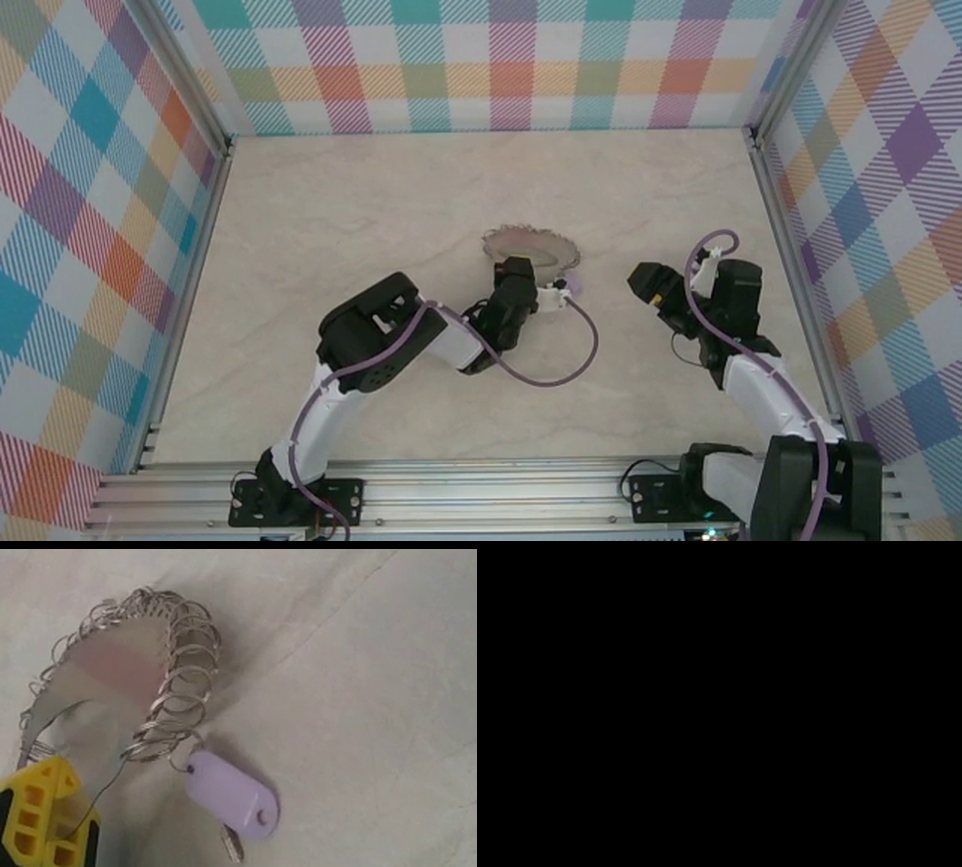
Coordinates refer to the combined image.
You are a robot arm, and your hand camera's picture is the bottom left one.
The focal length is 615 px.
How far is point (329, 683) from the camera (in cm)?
22.4
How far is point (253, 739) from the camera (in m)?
0.250
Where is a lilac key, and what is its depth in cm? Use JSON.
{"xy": [233, 791], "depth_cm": 24.3}
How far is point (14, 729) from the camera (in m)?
0.440
